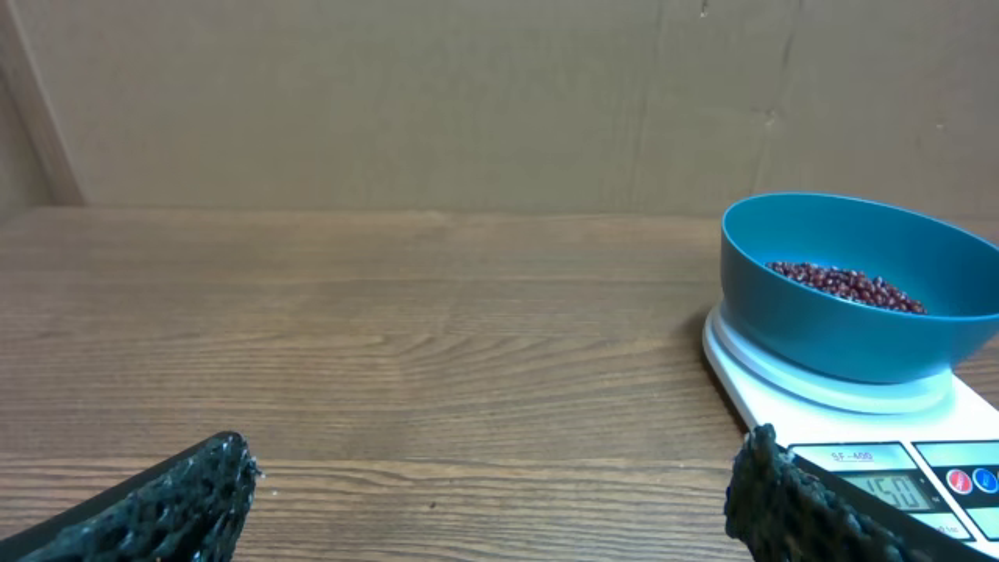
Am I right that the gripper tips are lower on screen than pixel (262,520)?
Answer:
No.
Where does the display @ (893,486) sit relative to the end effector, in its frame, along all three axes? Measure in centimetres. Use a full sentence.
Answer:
The gripper-frame move from the fingertips to the display @ (893,486) is 20.7 cm to the right, 14.0 cm down and 12.0 cm forward.
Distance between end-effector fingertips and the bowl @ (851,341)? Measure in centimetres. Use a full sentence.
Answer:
The distance separating the bowl @ (851,341) from the fingertips is 25.9 cm.
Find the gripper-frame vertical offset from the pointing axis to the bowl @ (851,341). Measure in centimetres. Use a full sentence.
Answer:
The up/down move of the end effector in its own frame that lines it up with the bowl @ (851,341) is 7.5 cm down.
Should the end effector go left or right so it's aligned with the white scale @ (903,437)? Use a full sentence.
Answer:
With respect to the fingers, the white scale @ (903,437) is located on the right.
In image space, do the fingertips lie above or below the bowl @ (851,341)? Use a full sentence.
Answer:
The fingertips appear below the bowl @ (851,341) in the picture.
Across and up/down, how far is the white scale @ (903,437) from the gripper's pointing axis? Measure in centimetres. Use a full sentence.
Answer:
The in-plane displacement from the gripper axis to the white scale @ (903,437) amounts to 22.9 cm to the right and 13.3 cm down.
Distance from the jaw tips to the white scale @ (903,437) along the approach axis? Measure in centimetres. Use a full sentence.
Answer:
Ignoring sideways offset, the white scale @ (903,437) is ahead of the fingertips along the gripper's pointing direction by 14.8 cm.
